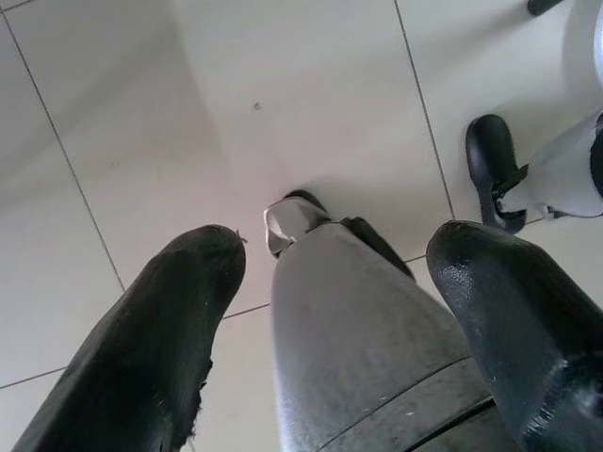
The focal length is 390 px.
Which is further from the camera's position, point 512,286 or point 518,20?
point 518,20

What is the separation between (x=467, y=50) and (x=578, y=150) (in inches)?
12.63

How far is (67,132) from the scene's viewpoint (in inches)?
24.88

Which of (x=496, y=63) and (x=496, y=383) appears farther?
(x=496, y=63)

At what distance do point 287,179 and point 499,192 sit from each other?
0.336 meters

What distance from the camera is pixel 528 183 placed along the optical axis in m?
0.477

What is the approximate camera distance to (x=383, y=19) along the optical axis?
23.04 inches

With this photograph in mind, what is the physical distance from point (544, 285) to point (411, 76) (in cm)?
59.9

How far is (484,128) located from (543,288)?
0.612 meters

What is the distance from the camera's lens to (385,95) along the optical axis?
0.603 meters

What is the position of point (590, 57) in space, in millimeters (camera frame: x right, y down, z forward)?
(449, -261, 584)

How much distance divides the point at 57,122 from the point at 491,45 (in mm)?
718

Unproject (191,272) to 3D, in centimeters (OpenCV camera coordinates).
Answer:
(-2.3, 1.0, 7.7)

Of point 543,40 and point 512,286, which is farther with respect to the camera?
point 543,40

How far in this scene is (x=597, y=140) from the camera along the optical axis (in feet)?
1.037

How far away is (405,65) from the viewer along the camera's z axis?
0.595 m

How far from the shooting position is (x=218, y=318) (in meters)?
0.087

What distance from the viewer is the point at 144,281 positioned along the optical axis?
0.072m

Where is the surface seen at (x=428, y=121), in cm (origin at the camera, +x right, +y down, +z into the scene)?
(20.3, -16.8, 61.2)

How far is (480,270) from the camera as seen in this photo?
0.080 meters

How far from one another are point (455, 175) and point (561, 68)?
22.9 centimetres
